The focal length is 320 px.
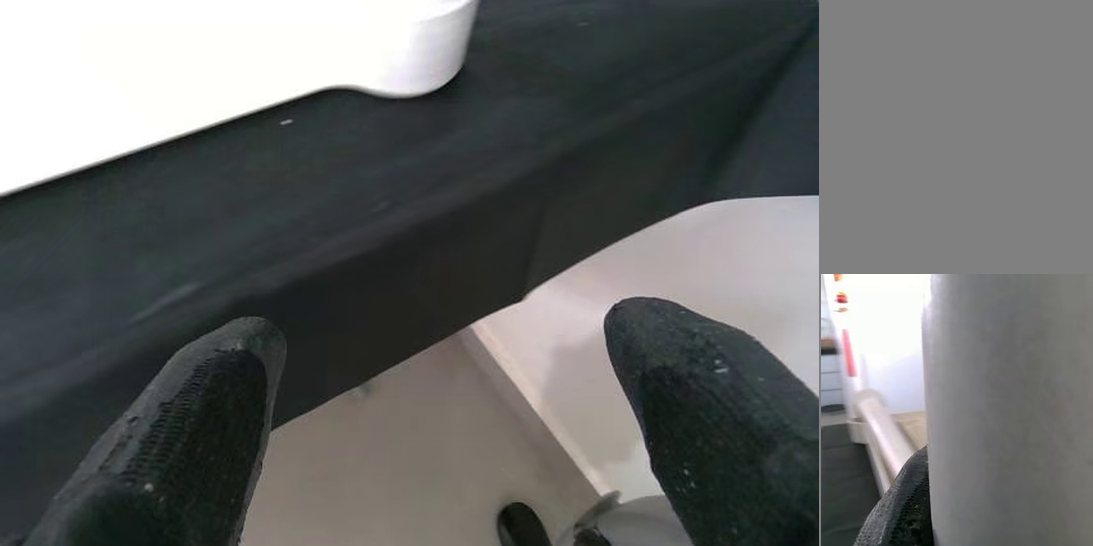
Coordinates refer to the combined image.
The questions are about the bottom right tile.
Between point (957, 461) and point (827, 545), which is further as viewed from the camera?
point (827, 545)

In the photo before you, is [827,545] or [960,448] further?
[827,545]

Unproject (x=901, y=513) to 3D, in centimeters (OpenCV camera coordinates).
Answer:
(-1.1, 2.0, 6.1)

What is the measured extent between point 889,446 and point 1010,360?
310 millimetres

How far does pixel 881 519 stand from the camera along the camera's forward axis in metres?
0.062

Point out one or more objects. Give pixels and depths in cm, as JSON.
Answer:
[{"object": "leg", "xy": [1029, 385], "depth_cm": 5.2}]

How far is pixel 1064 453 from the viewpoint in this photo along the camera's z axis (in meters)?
0.052

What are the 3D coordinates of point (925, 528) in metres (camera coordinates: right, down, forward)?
(-0.006, 0.023, 0.061)

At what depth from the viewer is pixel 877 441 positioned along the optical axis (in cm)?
37.3

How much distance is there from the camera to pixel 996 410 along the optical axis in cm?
5.3

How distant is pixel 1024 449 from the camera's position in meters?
0.052

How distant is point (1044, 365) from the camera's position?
0.052 m

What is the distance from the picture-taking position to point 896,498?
6.5 centimetres

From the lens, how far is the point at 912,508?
0.062 metres
